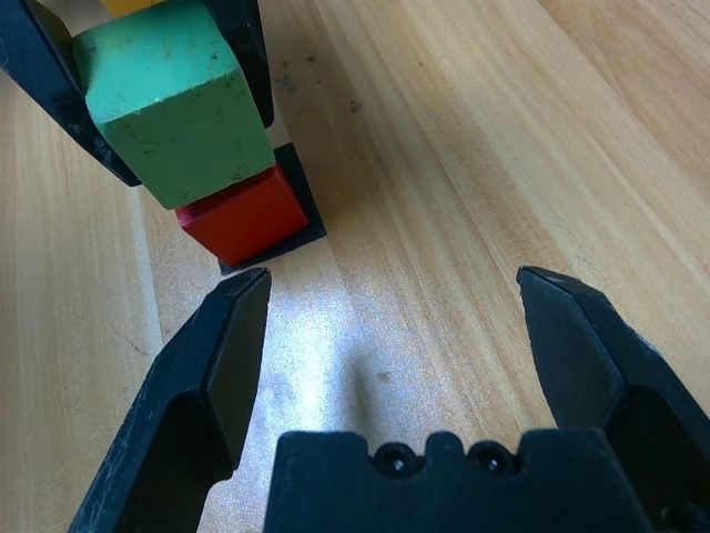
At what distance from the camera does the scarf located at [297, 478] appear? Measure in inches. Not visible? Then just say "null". null
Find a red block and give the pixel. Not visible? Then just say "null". [244, 214]
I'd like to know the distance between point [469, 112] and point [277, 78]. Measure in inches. 4.0
